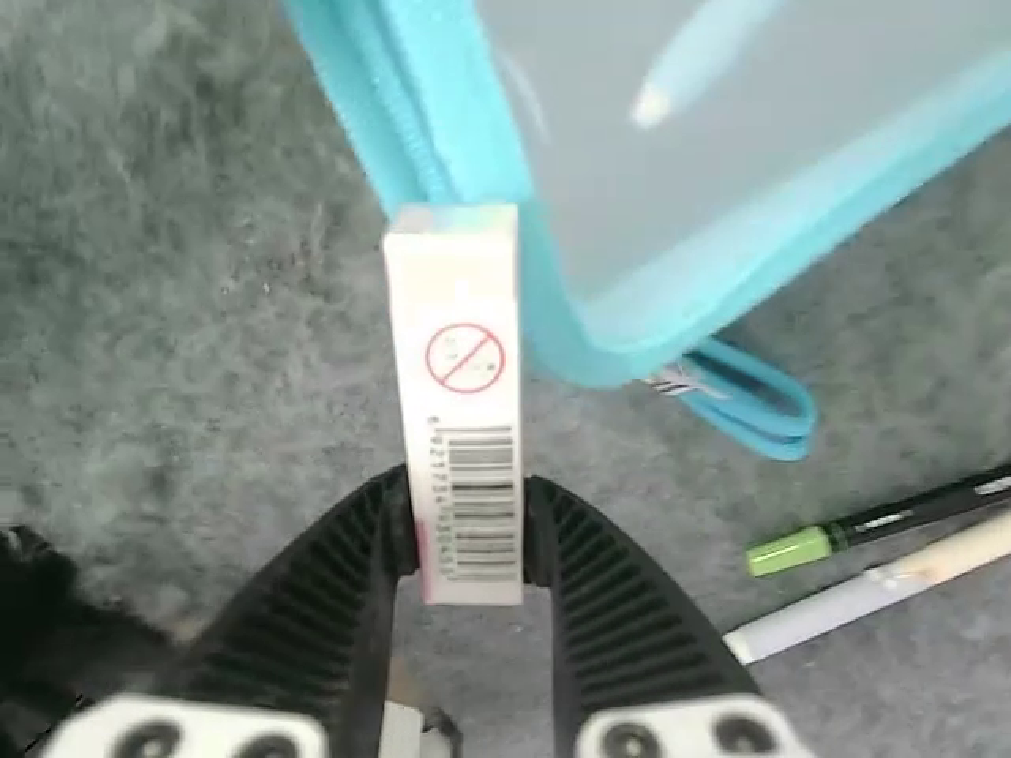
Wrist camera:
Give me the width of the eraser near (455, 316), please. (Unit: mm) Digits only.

18

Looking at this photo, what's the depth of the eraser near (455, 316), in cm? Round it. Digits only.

10

